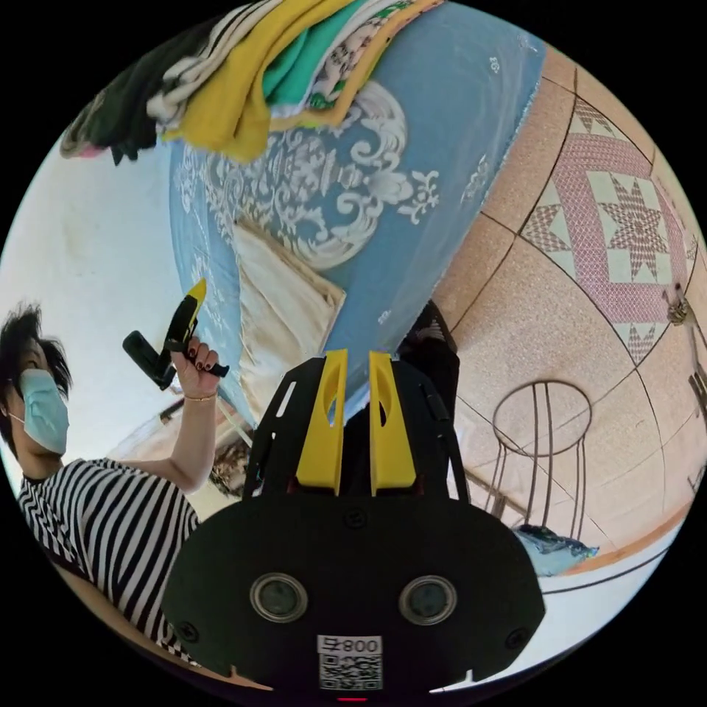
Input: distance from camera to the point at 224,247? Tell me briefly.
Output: It's about 36.9 cm away.
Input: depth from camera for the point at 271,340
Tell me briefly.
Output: 39.6 cm from the camera.
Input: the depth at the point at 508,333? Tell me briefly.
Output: The depth is 63.0 cm.
